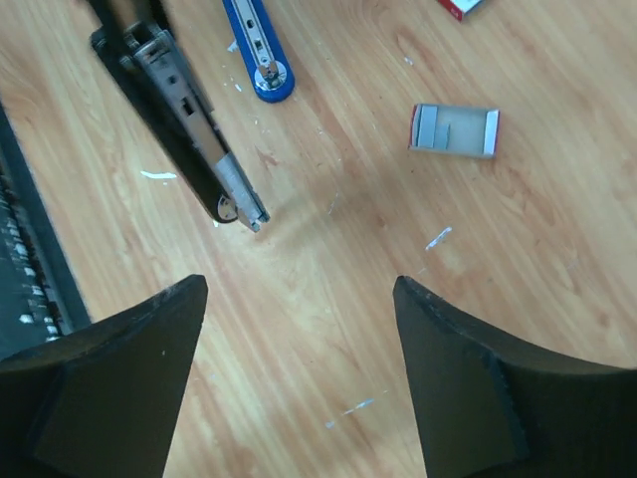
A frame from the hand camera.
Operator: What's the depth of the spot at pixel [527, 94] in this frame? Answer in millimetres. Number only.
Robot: 319
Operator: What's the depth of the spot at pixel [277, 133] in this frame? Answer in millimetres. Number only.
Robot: 341
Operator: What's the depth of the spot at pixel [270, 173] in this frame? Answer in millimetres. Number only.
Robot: 336
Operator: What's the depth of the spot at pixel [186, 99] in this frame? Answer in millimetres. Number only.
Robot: 176
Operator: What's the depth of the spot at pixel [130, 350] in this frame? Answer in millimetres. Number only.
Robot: 89
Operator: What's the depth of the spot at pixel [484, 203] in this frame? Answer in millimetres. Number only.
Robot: 311
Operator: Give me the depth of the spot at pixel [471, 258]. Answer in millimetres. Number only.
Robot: 307
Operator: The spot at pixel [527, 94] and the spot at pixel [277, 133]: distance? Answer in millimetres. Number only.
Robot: 213
